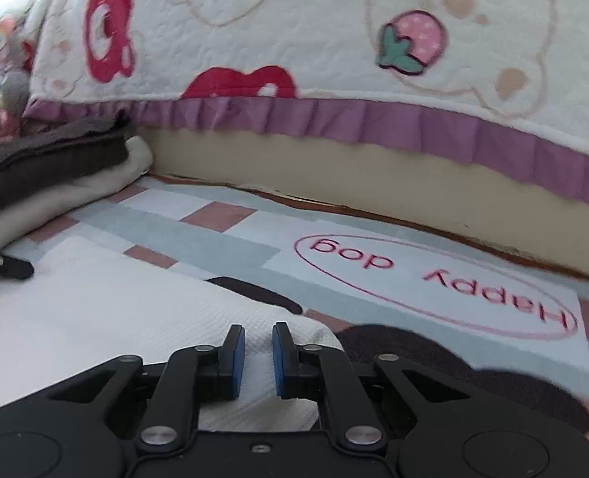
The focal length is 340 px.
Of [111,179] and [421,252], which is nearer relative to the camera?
[421,252]

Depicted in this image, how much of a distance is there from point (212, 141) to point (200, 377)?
42.2 cm

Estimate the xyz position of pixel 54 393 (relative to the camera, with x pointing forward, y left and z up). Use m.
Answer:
(0.060, 0.055, -0.035)

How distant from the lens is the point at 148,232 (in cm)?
36.0

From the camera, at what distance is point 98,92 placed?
0.54 m

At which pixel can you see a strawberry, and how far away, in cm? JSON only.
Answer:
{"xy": [412, 44], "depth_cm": 27.8}

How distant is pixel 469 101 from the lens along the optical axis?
274mm

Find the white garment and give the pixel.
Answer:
[89,321]

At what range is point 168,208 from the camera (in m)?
0.42

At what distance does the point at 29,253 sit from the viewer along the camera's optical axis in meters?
0.33

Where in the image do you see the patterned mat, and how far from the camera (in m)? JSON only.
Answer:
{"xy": [196, 237], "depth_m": 0.346}

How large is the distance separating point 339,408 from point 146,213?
400 millimetres

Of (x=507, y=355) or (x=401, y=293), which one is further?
(x=401, y=293)

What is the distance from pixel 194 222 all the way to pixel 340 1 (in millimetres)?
290

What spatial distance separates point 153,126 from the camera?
51.1 centimetres

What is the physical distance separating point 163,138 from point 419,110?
1.272ft

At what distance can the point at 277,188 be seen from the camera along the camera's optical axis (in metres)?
0.44

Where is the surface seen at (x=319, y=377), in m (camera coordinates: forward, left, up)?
(0.089, -0.007, -0.037)

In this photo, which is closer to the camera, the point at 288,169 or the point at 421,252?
the point at 421,252

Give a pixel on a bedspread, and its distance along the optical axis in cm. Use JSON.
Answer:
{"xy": [312, 5], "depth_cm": 30.6}

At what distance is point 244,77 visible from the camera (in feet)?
1.27
